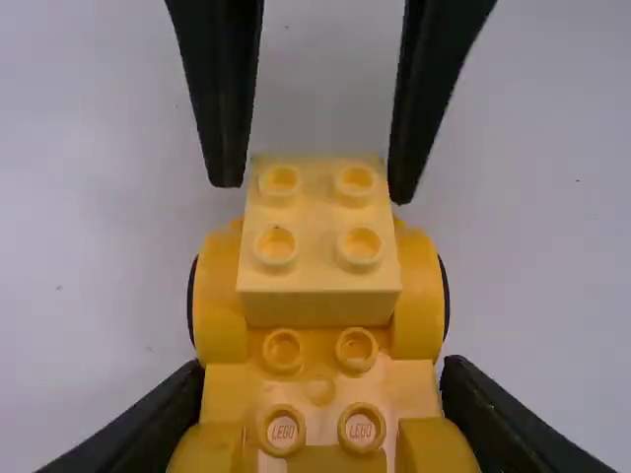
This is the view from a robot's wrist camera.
Not the length, the width: how wide is the pale yellow block near (316, 217)?
A) 5.9 centimetres B) 3.2 centimetres
Answer:
B
Distance of the pale yellow block near (316, 217) from the lens?
A) 4.1 centimetres B) 8.4 centimetres
Answer:
B
